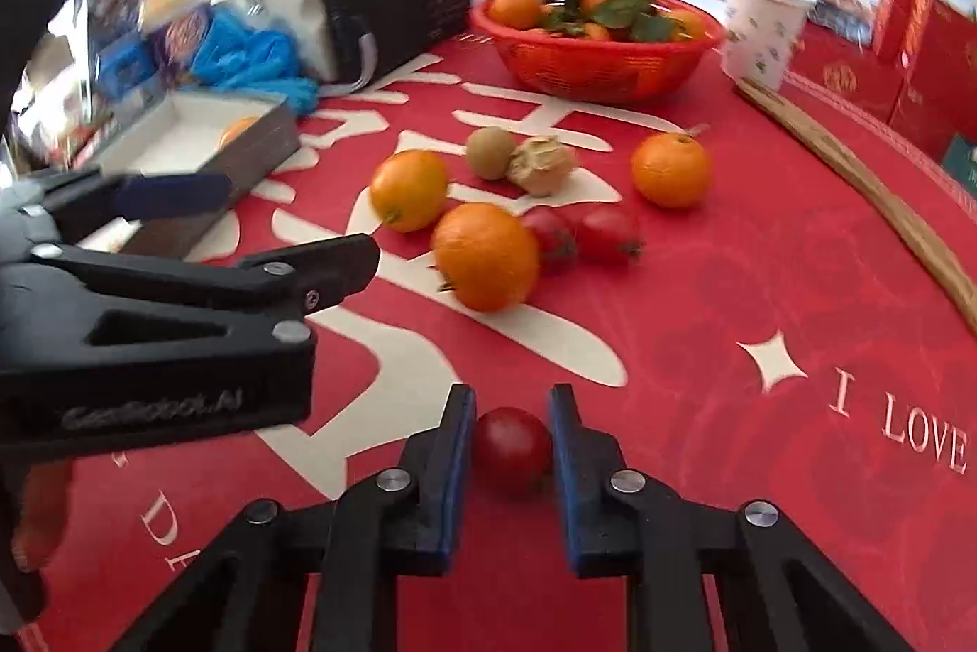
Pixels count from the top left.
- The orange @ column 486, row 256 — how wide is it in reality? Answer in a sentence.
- The orange @ column 486, row 256 is roughly 3.1cm across.
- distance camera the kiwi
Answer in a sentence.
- The depth at the kiwi is 19.3cm.
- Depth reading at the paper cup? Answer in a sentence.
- The camera is separated from the paper cup by 22.8cm.
